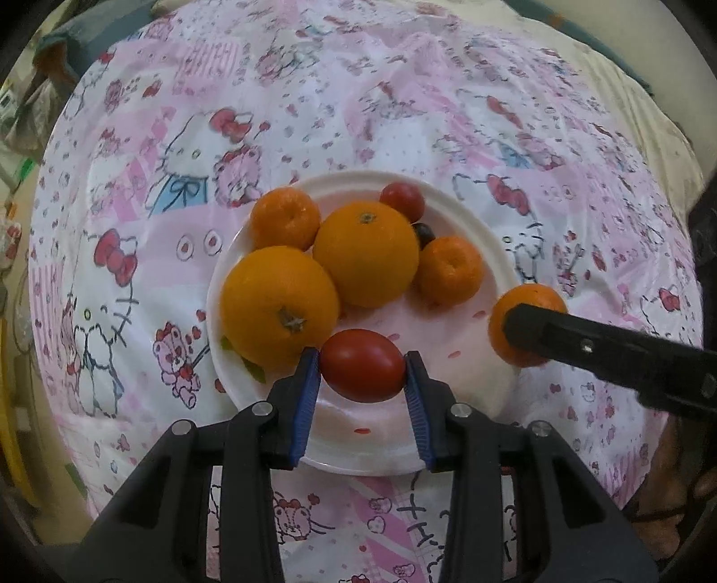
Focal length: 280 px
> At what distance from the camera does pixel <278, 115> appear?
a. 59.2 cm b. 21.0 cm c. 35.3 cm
b
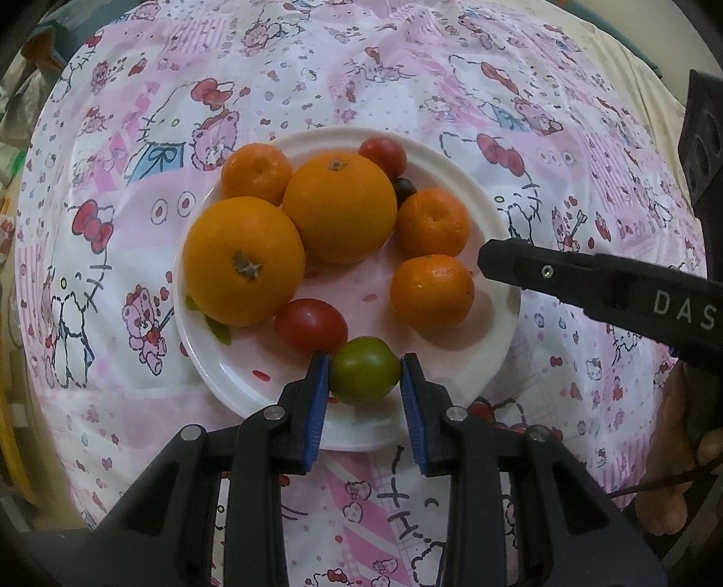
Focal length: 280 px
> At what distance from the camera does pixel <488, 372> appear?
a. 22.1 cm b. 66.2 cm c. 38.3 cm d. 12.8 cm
d
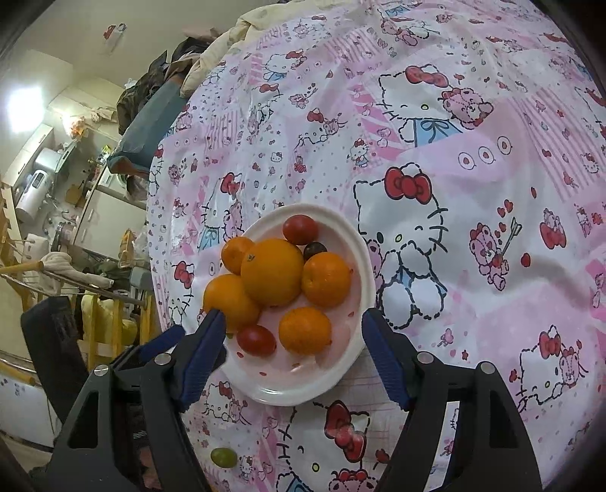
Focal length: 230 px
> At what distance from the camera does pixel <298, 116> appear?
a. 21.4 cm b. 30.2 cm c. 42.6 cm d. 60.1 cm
b
